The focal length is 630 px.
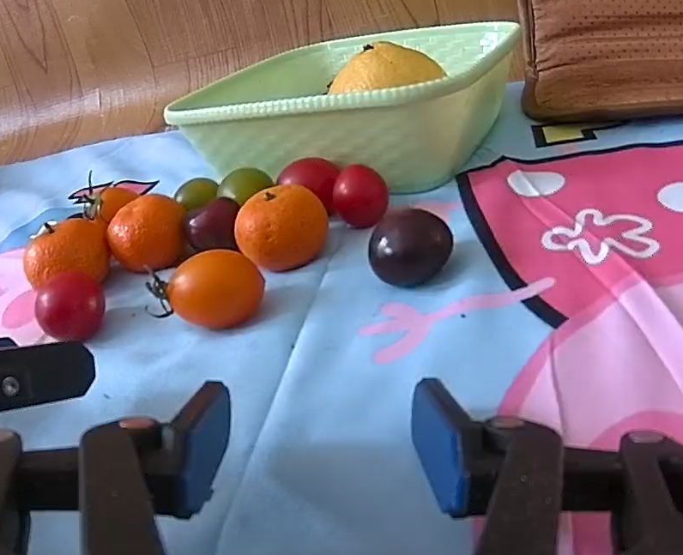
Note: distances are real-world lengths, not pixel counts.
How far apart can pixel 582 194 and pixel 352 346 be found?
12.6cm

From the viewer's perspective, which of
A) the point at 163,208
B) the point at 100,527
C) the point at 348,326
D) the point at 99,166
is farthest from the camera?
the point at 99,166

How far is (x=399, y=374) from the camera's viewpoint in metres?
0.19

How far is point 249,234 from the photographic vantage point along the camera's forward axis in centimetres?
25.7

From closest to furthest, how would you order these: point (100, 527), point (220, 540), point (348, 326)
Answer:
point (100, 527), point (220, 540), point (348, 326)

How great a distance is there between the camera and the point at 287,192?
25.9 centimetres

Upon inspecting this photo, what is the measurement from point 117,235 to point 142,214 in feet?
0.05

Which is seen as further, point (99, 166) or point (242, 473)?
point (99, 166)

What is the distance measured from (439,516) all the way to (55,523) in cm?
10.0

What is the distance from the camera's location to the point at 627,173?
0.27 metres

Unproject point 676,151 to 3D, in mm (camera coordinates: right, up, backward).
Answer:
(165, 60, -280)

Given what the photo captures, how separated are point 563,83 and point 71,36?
0.47 metres

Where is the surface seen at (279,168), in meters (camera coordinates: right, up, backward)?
(-0.031, 0.055, -0.318)

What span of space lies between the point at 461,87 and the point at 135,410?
0.607ft

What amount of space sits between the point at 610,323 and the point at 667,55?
325 millimetres

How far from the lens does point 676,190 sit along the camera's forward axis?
0.801 feet

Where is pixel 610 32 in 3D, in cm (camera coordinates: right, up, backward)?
(20.7, 18.3, -43.0)

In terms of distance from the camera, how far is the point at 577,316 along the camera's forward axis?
0.19 metres

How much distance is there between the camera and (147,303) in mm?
267

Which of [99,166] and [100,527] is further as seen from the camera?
[99,166]

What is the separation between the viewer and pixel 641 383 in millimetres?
162

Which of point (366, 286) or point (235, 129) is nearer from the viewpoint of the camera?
point (366, 286)

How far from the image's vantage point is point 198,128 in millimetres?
320
